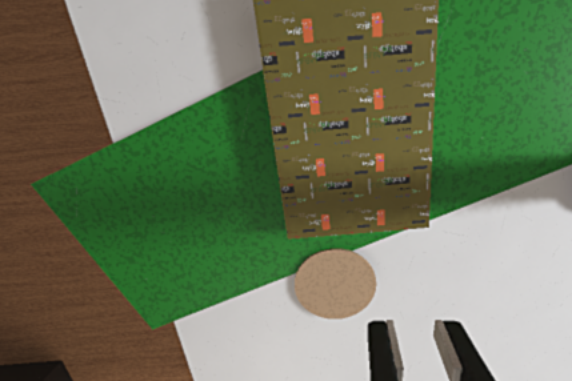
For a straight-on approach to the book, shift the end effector 0.01 m to the left and 0.05 m up.
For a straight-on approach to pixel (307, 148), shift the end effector 0.06 m to the left and 0.01 m up.
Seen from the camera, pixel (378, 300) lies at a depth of 0.45 m.
